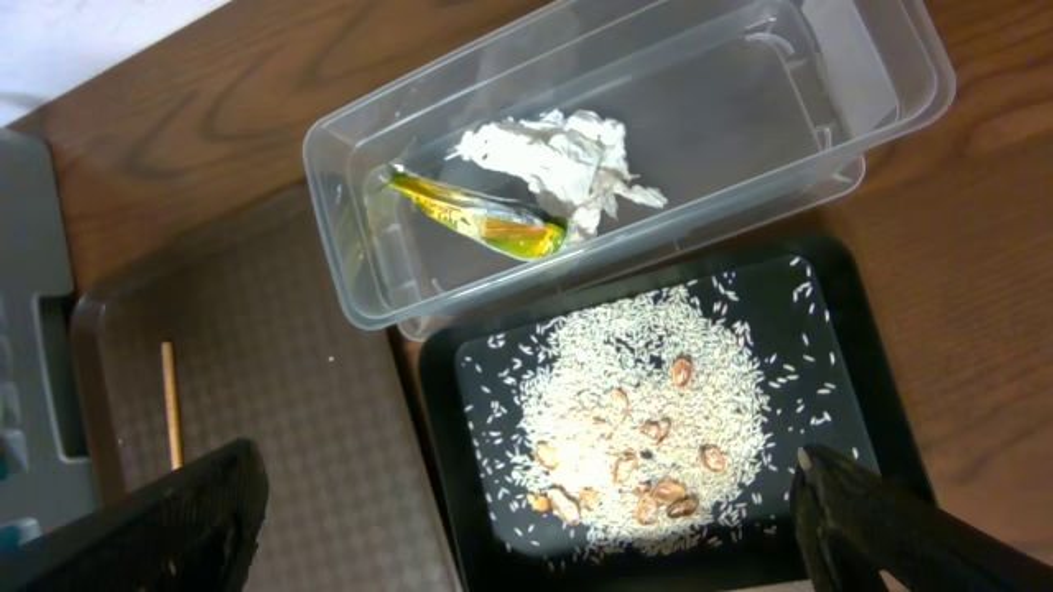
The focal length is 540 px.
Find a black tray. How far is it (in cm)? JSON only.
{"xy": [502, 561], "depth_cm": 36.9}
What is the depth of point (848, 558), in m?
0.084
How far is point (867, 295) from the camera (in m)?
0.325
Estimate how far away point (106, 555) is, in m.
0.061
